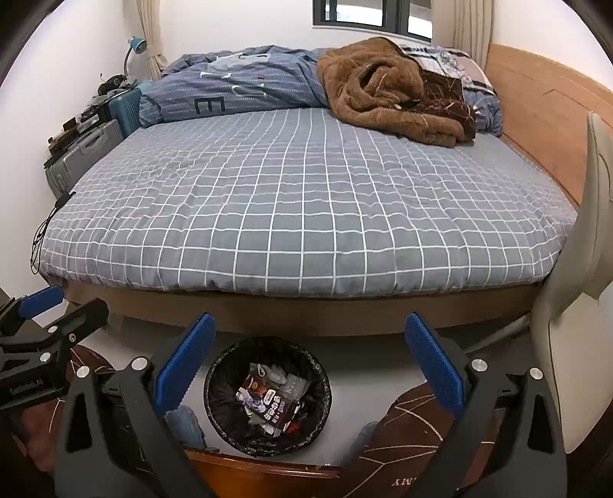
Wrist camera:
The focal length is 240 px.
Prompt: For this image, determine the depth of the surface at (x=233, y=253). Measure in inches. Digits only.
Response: 13.6

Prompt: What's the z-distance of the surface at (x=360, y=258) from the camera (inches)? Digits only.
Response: 13.8

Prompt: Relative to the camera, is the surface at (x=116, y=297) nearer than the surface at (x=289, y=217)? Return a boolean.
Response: false

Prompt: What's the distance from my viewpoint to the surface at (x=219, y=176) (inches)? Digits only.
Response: 19.5

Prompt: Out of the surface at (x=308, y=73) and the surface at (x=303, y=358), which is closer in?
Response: surface at (x=303, y=358)

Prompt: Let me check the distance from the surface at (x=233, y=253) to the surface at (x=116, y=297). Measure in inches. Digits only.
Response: 16.5

